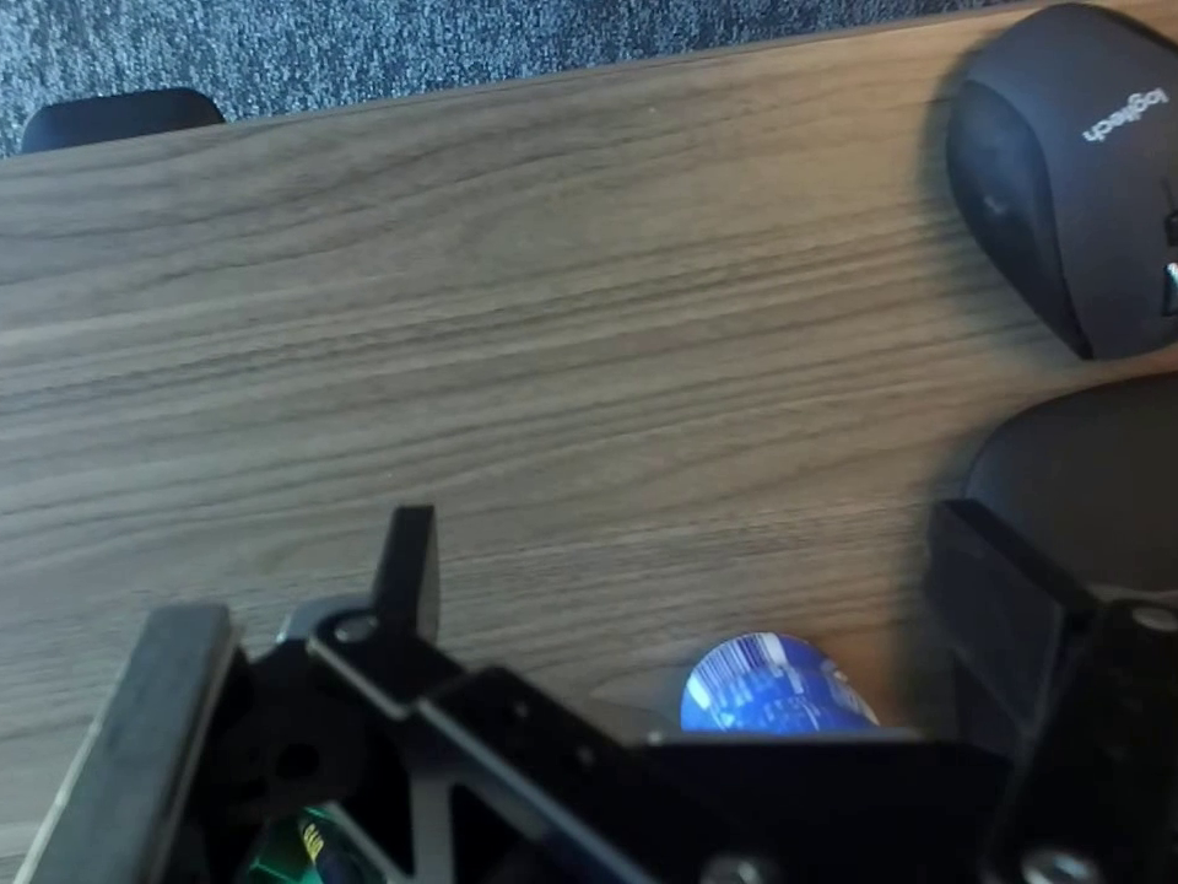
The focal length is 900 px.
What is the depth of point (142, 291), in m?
0.28
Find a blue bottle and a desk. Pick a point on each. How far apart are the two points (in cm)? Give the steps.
Blue bottle: at (772, 691), depth: about 26.0 cm
Desk: at (426, 367), depth: about 28.3 cm
Difference across the image: about 14.0 cm
Depth difference = 28.3 - 26.0 = 2.3 cm
Straight-line distance = sqrt(difference across the image^2 + depth difference^2) = sqrt(14.0^2 + 2.3^2) = 14.2 cm
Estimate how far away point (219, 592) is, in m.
0.30
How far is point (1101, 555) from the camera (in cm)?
26.9
